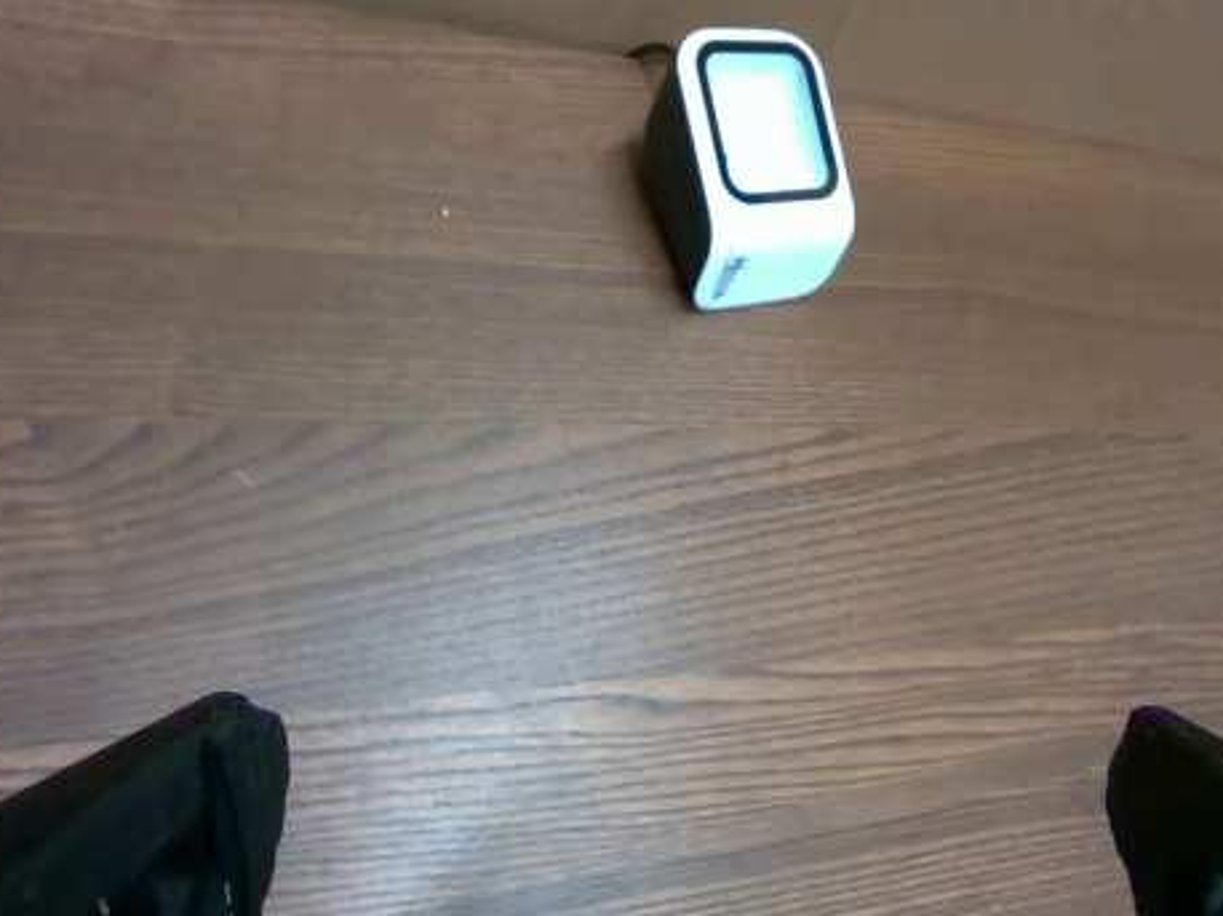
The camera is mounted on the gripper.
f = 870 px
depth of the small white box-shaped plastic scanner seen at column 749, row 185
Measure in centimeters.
Estimated at 43.0 centimeters.
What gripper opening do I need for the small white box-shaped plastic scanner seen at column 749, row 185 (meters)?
About 0.106 meters, judging by the image.
